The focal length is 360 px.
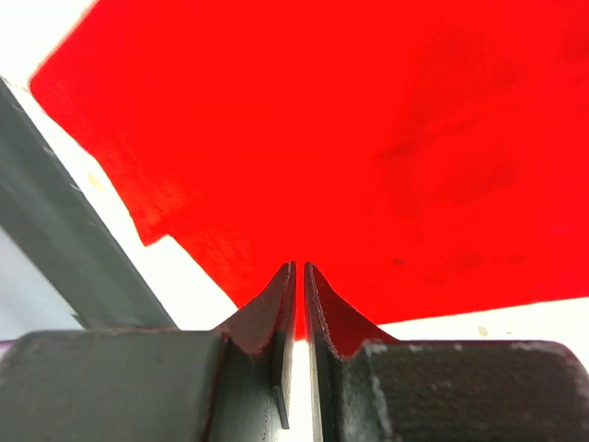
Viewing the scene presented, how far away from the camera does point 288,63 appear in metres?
0.138

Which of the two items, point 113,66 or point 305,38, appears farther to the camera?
point 113,66

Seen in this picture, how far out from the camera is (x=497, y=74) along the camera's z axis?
4.60 inches

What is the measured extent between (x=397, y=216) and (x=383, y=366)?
0.452 ft

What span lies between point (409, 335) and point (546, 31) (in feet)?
0.523

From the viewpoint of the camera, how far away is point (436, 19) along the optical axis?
0.114 metres

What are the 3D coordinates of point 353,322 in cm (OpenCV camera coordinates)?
(1.2, 2.3, 8.5)

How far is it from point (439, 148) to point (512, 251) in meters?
0.058

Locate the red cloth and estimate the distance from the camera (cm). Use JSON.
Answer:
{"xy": [368, 129], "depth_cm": 14.3}

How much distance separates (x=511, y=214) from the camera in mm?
145

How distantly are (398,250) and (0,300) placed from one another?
0.449 metres

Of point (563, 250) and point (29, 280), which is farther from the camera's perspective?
point (29, 280)

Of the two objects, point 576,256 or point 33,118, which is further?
point 33,118

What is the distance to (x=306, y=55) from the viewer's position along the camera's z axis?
134 millimetres

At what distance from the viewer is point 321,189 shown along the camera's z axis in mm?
169

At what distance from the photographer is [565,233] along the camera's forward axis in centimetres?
14.2

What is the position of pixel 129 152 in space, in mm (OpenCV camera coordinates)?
(-94, -41, 196)

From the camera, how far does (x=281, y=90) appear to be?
0.147 meters
